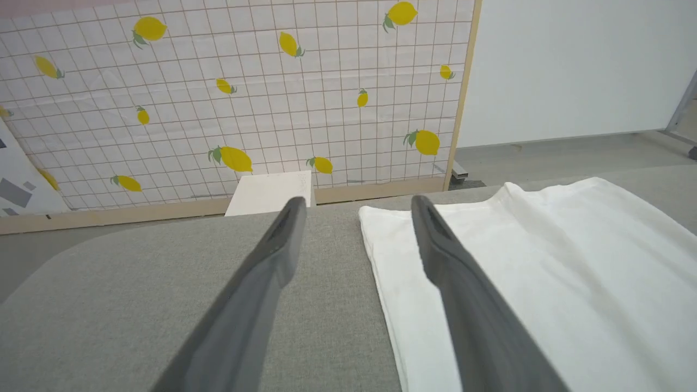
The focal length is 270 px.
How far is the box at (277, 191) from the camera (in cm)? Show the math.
Actual size ≈ 22.9 cm
Edge pixels: (232, 197), (312, 187)
Apparent size = √((312 − 232)² + (197 − 187)²) = 81 px
Distance = focal length × actual size / apparent size = 270 × 22.9 / 81 = 76.3 cm
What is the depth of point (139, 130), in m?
0.72
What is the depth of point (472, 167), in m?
1.11
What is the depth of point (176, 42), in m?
0.62
